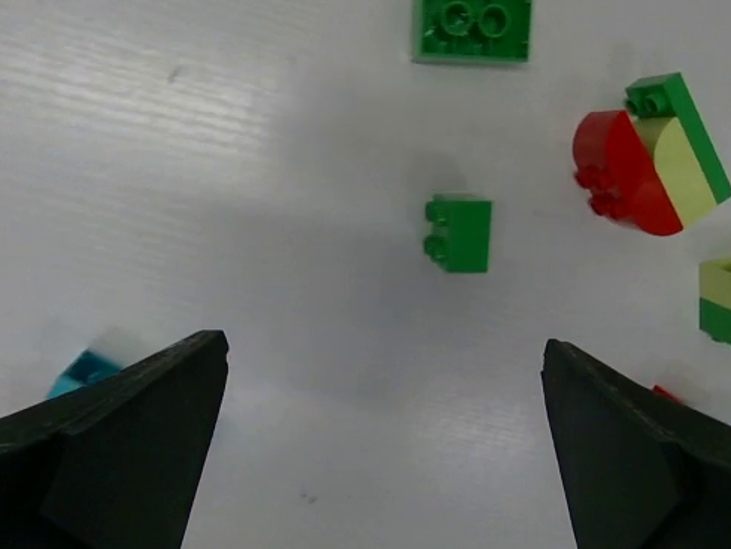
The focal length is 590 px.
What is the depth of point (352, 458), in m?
0.301
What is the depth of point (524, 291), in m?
0.295
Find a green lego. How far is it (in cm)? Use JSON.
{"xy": [472, 18], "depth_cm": 24.1}
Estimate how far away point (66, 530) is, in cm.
8.1
